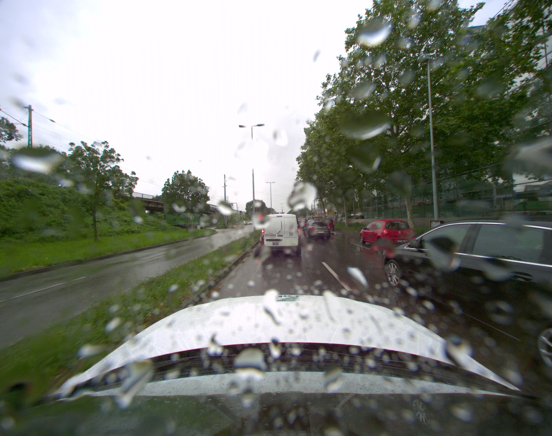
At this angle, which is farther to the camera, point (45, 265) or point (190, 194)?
point (190, 194)

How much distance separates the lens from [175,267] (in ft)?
20.7

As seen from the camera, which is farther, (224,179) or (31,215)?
(224,179)

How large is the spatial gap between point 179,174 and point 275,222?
1019 inches

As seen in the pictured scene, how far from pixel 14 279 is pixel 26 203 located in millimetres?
16911

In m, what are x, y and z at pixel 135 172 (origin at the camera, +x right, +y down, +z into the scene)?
(-11.47, -3.42, 16.38)

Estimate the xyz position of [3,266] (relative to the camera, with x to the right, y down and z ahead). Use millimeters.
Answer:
(-10167, 1793, 7607)

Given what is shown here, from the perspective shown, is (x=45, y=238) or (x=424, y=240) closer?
(x=424, y=240)

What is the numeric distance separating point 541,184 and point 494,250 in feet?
65.5

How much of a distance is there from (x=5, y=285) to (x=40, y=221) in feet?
44.9

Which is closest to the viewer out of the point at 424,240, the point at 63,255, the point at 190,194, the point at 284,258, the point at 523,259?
the point at 523,259

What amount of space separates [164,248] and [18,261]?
905 centimetres

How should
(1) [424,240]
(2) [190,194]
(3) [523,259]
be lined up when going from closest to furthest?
1. (3) [523,259]
2. (1) [424,240]
3. (2) [190,194]

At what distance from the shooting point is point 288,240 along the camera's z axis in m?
8.42

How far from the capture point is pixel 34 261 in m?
8.65

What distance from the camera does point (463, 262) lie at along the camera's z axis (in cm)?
275

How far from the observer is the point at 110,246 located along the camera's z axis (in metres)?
12.3

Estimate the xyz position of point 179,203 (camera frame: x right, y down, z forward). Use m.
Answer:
(-15.56, -2.03, 32.00)

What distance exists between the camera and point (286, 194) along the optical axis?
829 cm

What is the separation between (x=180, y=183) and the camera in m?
28.1

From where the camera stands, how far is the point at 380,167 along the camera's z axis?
15.4m

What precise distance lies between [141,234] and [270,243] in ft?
67.6

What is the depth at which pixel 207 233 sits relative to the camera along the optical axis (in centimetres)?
2796
